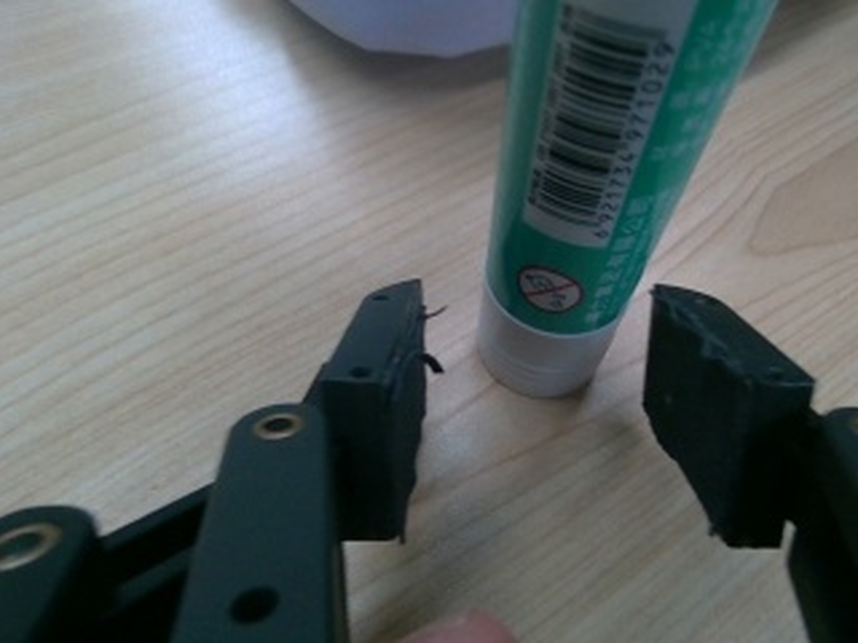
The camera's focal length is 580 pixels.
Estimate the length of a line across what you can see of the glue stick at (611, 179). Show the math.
True size: about 2.3 cm
Edges: (505, 127), (671, 209)
Apparent size = sqrt((671 - 505)^2 + (209 - 127)^2) = 185 px
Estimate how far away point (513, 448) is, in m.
0.107
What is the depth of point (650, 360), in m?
0.092
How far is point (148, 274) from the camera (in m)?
0.123
